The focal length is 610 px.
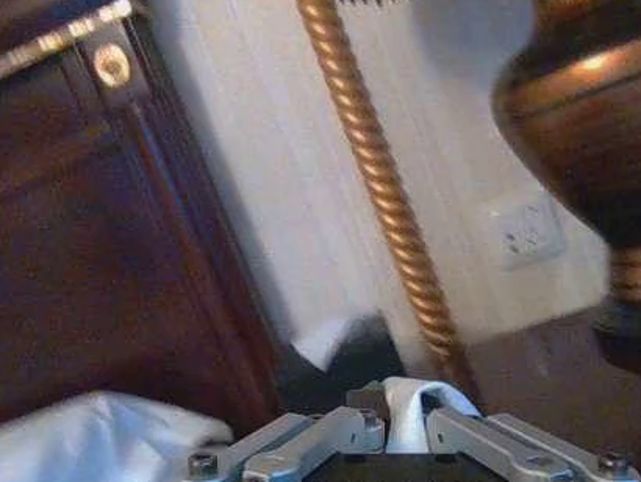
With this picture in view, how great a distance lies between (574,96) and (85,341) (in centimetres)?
68.5

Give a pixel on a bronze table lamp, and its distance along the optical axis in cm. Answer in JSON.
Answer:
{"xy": [624, 116], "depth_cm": 43.1}

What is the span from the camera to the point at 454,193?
762 mm

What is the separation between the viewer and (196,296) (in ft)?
2.574

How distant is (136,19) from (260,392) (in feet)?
1.567

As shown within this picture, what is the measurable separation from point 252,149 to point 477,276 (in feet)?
1.083

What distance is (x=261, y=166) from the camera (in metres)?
0.793

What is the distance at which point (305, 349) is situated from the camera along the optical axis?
0.554m

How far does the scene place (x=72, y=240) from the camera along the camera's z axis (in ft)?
2.667

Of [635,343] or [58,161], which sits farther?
[58,161]

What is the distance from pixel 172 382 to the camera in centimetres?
82.2

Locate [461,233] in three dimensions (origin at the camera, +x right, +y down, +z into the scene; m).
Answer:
(0.180, -0.009, 0.768)

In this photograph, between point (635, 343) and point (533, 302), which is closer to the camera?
point (635, 343)

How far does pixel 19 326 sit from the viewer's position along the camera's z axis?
2.794 feet

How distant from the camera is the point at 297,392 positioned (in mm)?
539

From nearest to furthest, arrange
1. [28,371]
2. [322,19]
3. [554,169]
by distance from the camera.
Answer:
[554,169] → [322,19] → [28,371]

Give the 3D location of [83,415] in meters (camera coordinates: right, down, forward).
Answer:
(-0.259, 0.192, 0.677)

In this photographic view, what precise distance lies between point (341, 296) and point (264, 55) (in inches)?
12.58
